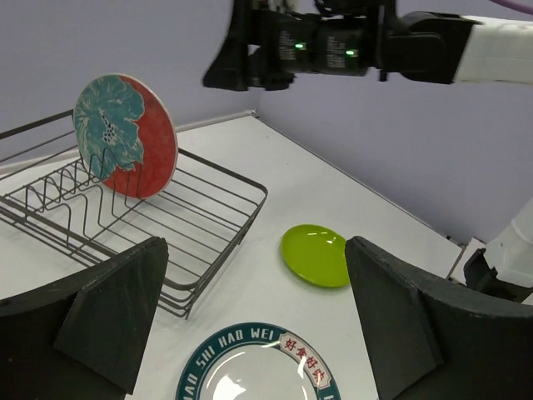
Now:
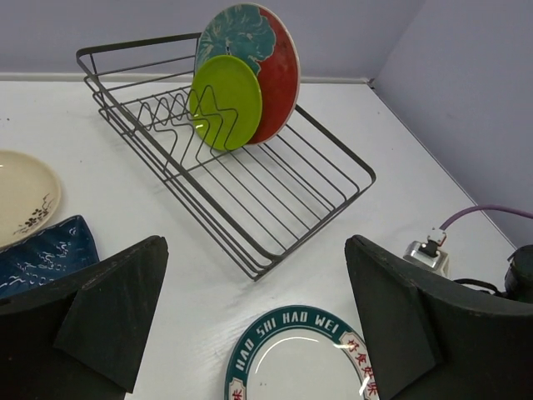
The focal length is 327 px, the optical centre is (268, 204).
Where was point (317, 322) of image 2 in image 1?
[253, 335]
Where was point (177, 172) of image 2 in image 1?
[81, 244]
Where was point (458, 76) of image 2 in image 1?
[319, 91]
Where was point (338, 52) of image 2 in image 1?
[214, 95]
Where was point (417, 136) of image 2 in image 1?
[306, 148]
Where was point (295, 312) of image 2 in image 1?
[230, 334]
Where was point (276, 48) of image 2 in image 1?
[145, 106]
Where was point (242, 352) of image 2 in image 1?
[187, 388]
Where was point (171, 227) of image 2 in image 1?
hidden
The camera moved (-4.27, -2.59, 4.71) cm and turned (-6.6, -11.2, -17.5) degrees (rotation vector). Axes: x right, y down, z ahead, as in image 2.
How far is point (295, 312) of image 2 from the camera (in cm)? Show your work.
Match in image 1: (230, 334)
Lens distortion: small
Without the rotation = (230, 334) rotated by (6.6, 11.2, 17.5) degrees = (263, 284)
Shift in x = 263 - 295 = -32 px
Pixels from centre = 263 - 268 = -5 px
Depth = (focal length × move right - pixels from centre × move ahead) / shift = (327 × (-4.27) - (-5) × 4.71) / (-32) = (-1396.29 - (-23.55)) / (-32) = -1372.74 / (-32) = 42.9 cm
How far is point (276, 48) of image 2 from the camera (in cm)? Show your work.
Match in image 1: (145, 106)
Lens distortion: small
Without the rotation = (145, 106) rotated by (6.6, 11.2, 17.5) degrees = (249, 46)
Shift in x = 249 - 276 = -27 px
Pixels from centre = 249 - 268 = -19 px
Depth = (focal length × move right - pixels from centre × move ahead) / shift = (327 × (-4.27) - (-19) × 4.71) / (-27) = (-1396.29 - (-89.49)) / (-27) = -1306.8 / (-27) = 48.4 cm
